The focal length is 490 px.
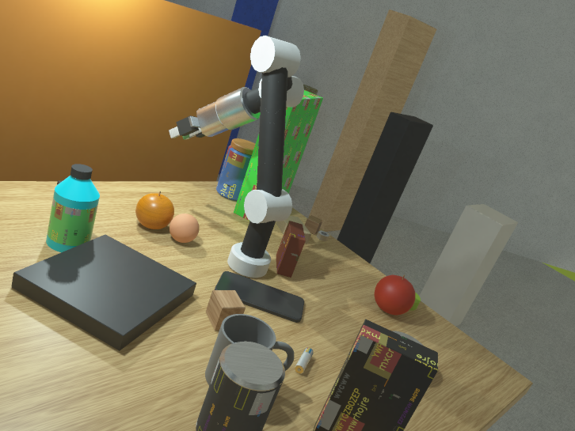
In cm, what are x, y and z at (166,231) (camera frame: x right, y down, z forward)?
(-23.5, 3.1, 96.2)

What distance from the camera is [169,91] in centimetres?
127.3

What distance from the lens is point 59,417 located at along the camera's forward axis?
523 mm

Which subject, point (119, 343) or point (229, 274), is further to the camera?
point (229, 274)

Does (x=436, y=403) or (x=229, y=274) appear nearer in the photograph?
(x=436, y=403)

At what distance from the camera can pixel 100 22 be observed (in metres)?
1.08

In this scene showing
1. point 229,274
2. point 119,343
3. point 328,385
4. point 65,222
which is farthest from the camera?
point 229,274

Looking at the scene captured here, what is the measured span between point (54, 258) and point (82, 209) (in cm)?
8.8

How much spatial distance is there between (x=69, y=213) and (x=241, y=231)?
1.282ft

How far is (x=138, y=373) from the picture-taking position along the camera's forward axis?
0.61m

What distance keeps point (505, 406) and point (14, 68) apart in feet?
3.69

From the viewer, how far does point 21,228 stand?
0.81 metres

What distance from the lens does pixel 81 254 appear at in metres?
0.76

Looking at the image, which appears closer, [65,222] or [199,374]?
[199,374]

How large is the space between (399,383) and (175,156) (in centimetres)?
101.8

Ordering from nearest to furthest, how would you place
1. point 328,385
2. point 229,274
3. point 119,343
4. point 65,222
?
point 119,343
point 328,385
point 65,222
point 229,274

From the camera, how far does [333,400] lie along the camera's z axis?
1.875 ft

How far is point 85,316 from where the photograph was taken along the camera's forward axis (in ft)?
2.10

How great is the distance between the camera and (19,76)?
1025 millimetres

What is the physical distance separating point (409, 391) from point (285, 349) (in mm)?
174

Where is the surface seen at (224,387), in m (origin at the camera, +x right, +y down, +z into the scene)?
(-0.065, 0.180, 0.512)

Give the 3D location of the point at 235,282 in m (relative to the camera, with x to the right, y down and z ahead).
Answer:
(-0.091, 0.118, 0.860)

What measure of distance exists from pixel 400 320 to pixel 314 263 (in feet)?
0.70
